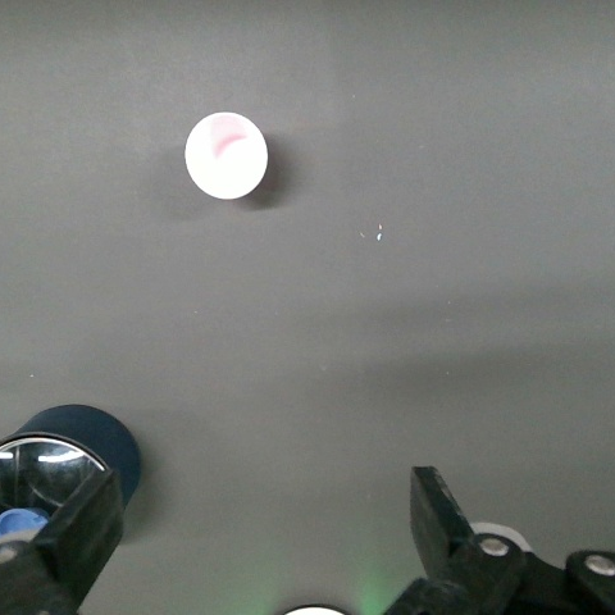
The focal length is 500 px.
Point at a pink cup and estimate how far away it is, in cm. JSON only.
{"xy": [227, 156], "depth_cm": 49.2}
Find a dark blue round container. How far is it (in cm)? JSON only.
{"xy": [103, 434], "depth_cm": 58.3}
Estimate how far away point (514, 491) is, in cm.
63.2
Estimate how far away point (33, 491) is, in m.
0.550
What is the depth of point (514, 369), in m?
0.591
